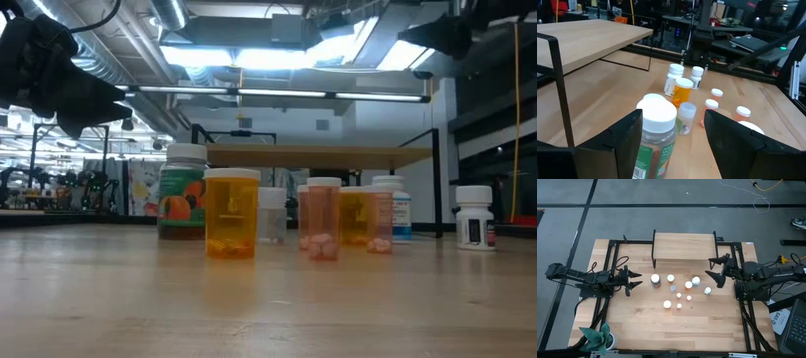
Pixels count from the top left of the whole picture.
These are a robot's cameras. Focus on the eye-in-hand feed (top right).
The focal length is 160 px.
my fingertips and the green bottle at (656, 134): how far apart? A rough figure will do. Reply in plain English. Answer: The distance separating the green bottle at (656, 134) from the fingertips is 8 centimeters.
